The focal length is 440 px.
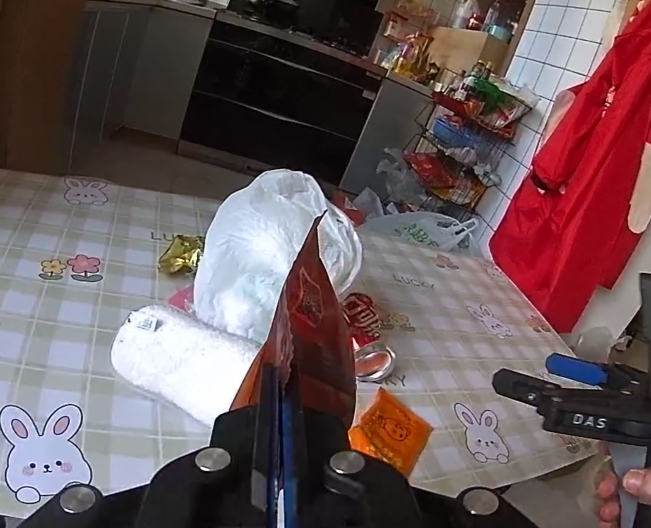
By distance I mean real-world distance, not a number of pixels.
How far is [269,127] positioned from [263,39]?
0.475 metres

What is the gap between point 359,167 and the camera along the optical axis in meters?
2.330

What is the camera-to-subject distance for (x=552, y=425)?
223mm

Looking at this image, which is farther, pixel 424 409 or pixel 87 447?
pixel 424 409

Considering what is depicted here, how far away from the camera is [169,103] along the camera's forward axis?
205.1cm

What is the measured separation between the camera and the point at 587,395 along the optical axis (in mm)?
229

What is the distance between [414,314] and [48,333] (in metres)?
0.530

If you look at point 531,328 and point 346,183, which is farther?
point 346,183

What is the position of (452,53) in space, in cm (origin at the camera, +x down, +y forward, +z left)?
(-114.6, 212.7, -72.4)

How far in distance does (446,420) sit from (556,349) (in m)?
0.443

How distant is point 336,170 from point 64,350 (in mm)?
2141

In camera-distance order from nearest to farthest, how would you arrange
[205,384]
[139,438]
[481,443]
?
[139,438] → [205,384] → [481,443]

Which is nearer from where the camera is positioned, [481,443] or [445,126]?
[481,443]

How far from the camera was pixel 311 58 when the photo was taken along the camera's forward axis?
2.032 m

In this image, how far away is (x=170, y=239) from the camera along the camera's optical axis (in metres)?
0.594

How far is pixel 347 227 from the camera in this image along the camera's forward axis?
18.15 inches

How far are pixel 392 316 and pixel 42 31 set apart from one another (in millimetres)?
892

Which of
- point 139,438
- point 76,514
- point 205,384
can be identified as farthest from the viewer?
point 205,384

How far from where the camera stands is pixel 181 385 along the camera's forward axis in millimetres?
359

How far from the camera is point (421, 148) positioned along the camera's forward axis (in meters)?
2.118

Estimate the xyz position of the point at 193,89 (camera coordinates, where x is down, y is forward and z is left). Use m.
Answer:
(-0.905, 2.033, 0.660)

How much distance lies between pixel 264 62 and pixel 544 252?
1.602 metres

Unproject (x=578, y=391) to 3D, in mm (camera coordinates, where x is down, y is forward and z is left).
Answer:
(81, 238, -165)
